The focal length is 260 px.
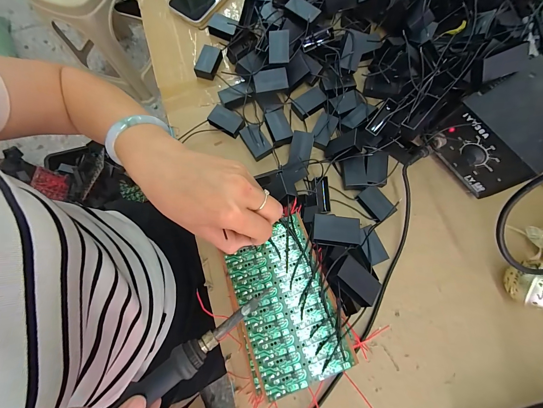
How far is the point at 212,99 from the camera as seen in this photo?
0.400 meters

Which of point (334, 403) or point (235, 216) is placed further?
point (334, 403)

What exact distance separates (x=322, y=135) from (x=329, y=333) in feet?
0.830

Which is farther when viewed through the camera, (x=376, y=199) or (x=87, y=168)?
(x=87, y=168)

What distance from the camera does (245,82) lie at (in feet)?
1.267

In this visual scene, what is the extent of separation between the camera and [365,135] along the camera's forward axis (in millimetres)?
357

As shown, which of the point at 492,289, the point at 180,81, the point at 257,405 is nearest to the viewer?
the point at 257,405

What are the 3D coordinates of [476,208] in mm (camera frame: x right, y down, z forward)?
(283, 7, 354)

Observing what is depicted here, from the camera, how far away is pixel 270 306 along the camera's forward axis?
0.856 feet

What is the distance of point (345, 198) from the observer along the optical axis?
361mm

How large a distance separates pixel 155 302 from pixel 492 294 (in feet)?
1.457

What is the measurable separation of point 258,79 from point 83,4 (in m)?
0.945

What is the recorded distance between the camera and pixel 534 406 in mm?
300

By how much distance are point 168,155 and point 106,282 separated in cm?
17.3

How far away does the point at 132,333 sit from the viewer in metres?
0.316

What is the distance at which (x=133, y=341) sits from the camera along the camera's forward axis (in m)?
0.313

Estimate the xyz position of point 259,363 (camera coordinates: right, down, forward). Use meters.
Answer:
(-0.012, 0.153, 0.247)

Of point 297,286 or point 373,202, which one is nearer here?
point 297,286

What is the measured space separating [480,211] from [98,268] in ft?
1.578

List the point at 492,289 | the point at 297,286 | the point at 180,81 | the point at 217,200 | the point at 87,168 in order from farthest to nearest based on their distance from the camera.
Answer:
the point at 87,168
the point at 180,81
the point at 492,289
the point at 297,286
the point at 217,200

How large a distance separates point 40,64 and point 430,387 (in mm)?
564

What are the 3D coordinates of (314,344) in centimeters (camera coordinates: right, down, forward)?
(4.2, 13.7, 25.2)

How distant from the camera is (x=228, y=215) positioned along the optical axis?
0.651ft
